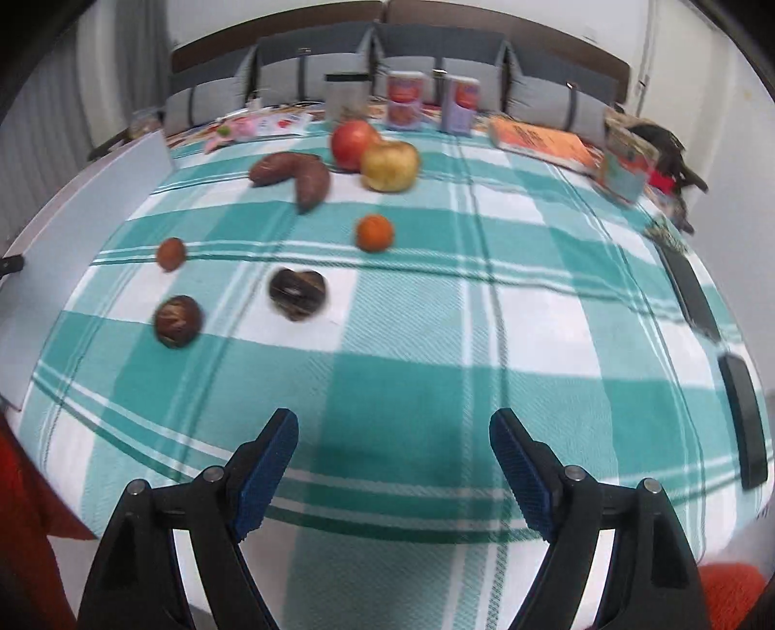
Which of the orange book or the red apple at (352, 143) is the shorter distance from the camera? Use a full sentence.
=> Of the orange book and the red apple at (352, 143), the camera is closer to the red apple.
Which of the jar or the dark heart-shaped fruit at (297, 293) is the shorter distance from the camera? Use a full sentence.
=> Of the jar and the dark heart-shaped fruit at (297, 293), the camera is closer to the dark heart-shaped fruit.
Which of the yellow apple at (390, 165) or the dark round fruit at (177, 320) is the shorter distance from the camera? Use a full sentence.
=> Of the yellow apple at (390, 165) and the dark round fruit at (177, 320), the camera is closer to the dark round fruit.
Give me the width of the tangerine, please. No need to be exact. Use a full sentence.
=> The real-world width of the tangerine is close to 0.03 metres.
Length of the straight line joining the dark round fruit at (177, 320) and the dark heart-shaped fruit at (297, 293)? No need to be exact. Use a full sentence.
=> The distance separating the dark round fruit at (177, 320) and the dark heart-shaped fruit at (297, 293) is roughly 0.09 metres.
